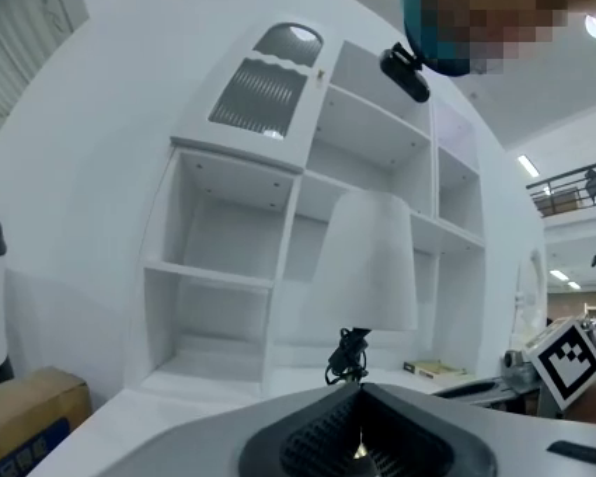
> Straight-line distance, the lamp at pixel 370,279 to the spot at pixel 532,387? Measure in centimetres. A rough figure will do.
20cm.
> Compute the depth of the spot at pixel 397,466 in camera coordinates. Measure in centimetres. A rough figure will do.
5cm.
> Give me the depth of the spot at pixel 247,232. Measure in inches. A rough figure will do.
26in.
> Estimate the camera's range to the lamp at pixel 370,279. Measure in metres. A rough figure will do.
0.21m.
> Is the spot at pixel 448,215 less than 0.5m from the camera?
No.
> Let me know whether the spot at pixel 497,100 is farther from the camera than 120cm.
Yes.
